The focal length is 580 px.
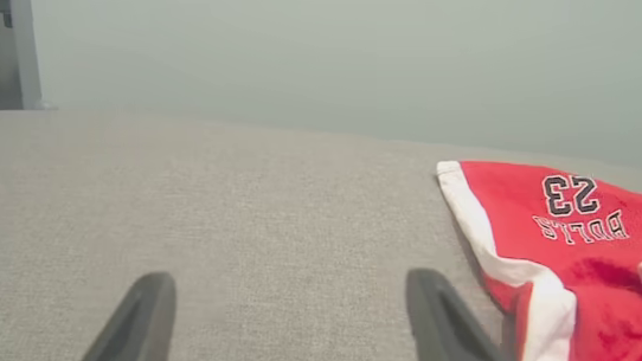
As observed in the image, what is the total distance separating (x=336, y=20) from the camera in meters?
0.83

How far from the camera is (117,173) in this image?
16.79 inches

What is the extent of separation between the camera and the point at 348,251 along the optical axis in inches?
14.32

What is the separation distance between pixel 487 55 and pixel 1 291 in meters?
0.73

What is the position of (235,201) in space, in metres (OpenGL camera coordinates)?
(-0.060, -0.015, -0.403)

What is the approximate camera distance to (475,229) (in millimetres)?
389

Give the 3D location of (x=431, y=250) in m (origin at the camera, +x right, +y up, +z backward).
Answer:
(0.071, -0.046, -0.377)

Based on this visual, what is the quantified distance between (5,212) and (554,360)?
1.102 feet

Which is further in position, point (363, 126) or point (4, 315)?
point (363, 126)

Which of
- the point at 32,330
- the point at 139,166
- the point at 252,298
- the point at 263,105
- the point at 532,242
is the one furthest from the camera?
the point at 263,105

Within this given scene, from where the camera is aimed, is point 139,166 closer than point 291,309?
No

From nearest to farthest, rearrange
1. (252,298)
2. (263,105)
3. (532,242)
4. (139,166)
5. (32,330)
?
(32,330) < (252,298) < (532,242) < (139,166) < (263,105)

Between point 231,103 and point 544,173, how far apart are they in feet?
1.78

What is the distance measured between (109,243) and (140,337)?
0.923ft

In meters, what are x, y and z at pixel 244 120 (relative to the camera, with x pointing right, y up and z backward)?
(-0.116, 0.089, -0.893)

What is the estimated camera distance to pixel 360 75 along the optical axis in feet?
2.84

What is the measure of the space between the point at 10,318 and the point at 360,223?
22.1 centimetres

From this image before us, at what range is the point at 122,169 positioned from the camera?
0.43 metres

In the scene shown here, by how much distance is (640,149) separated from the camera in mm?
927

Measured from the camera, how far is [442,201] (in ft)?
1.45

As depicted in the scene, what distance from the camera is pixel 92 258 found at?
329 millimetres

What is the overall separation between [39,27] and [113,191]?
54.5cm
